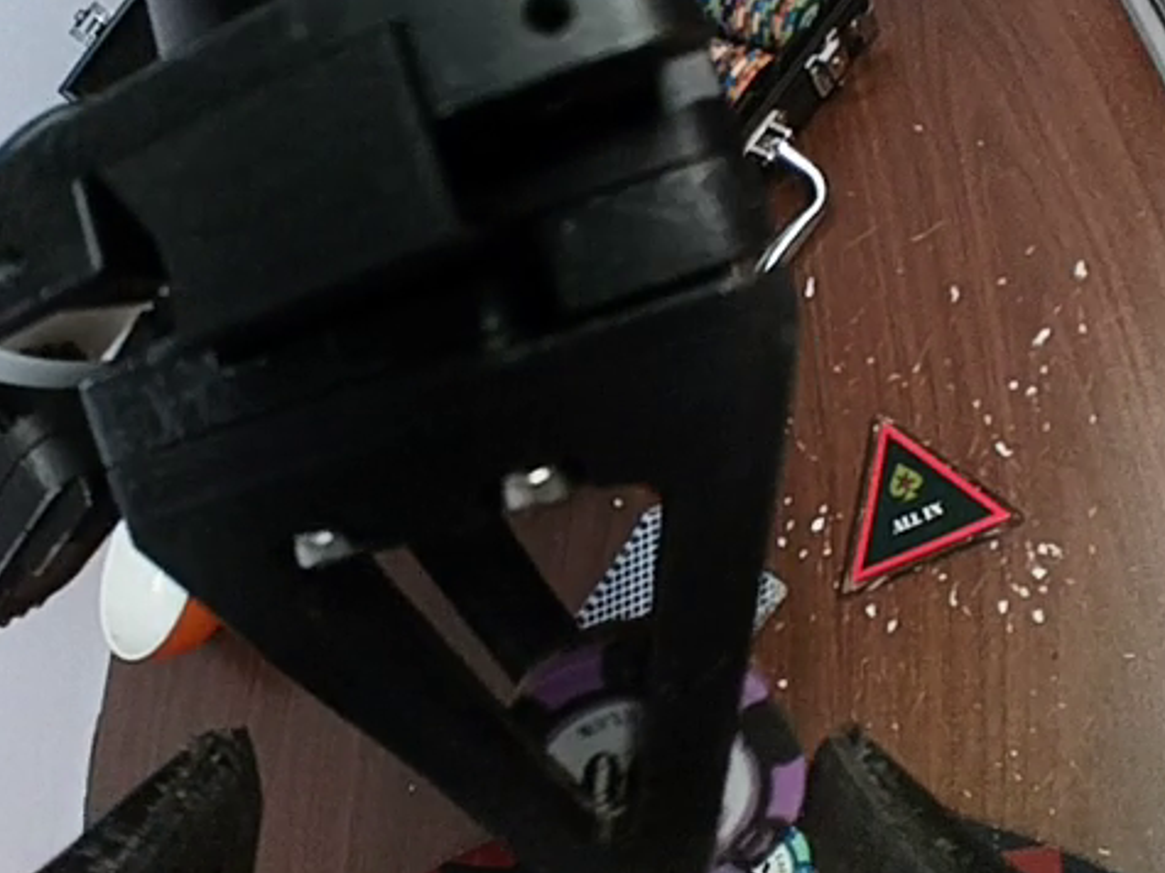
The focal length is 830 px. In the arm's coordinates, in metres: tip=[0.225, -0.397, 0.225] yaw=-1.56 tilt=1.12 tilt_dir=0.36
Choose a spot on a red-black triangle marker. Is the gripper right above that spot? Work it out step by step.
Red-black triangle marker: at (923, 511)
Spot straight below the gripper: (532, 782)
Error right in the picture ≈ 0.027 m
Error up in the picture ≈ 0.093 m
Picture right, in the arm's axes = (cos(yaw), sin(yaw)) = (cos(-1.56), sin(-1.56)) = (0.011, -1.000)
Picture up, in the arm's axes = (-sin(yaw), cos(yaw)) = (1.000, 0.011)
Move = error right * picture right + error up * picture up = 0.027 * (0.011, -1.000) + 0.093 * (1.000, 0.011) = (0.093, -0.026) m
Target = tip + move = (0.225, -0.397) + (0.093, -0.026) = (0.318, -0.423) m
Length of the move = sqrt(0.093^2 + (-0.026)^2) = 0.097 m
Lined up (within 0.02 m)? 0.097 >= 0.02, so no
